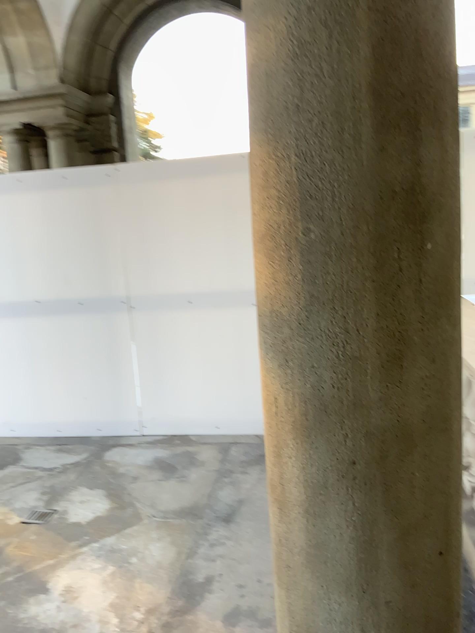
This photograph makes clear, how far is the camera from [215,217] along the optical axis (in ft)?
12.5

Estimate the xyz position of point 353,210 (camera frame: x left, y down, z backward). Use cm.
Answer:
(-20, -17, -88)

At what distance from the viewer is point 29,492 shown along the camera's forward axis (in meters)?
3.36

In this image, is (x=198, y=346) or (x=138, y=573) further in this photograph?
(x=198, y=346)

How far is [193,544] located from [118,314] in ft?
6.31

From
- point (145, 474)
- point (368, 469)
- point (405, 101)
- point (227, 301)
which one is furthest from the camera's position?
point (227, 301)

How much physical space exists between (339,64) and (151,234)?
124 inches

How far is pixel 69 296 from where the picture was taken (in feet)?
13.5

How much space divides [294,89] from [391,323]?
433 mm

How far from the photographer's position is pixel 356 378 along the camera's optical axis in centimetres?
93

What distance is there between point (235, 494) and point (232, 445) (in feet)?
2.49

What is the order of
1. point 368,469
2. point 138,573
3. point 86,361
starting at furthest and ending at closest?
point 86,361, point 138,573, point 368,469

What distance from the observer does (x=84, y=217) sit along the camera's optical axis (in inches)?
156

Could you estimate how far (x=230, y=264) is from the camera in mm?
3875

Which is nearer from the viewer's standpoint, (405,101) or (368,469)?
(405,101)

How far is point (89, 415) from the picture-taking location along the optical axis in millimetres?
4227

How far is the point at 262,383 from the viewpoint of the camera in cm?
107

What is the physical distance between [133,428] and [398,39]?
3.76 m

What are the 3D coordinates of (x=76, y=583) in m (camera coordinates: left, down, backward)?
(0.75, 1.28, -2.45)

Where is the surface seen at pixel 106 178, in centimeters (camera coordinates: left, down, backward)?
(96, -97, -389)

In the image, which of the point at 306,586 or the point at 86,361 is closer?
the point at 306,586

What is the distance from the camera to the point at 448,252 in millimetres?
942

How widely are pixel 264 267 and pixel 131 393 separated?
335 cm
